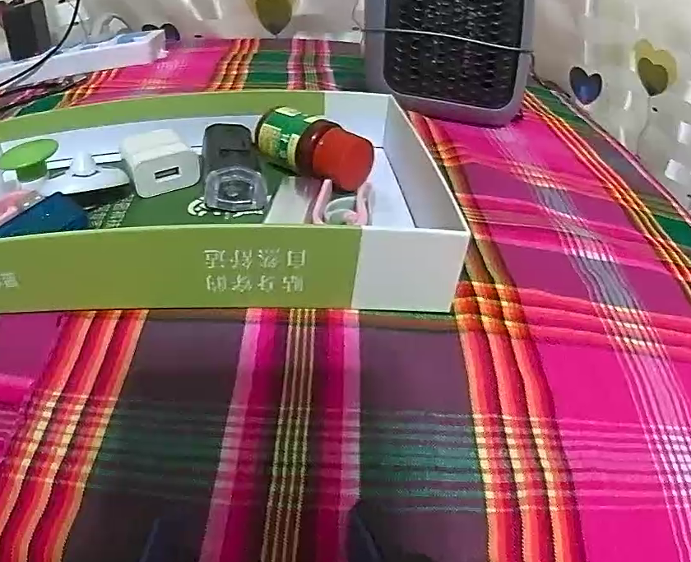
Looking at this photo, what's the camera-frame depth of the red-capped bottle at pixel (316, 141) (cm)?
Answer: Around 23.1 cm.
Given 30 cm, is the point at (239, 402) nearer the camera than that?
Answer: Yep.
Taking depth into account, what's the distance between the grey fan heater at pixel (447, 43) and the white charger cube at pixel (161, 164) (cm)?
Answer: Around 21.1 cm.
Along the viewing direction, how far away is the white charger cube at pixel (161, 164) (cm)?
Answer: Around 22.7 cm.
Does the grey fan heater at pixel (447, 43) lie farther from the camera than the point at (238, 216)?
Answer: Yep.
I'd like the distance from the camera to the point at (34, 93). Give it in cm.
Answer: Around 40.5 cm.
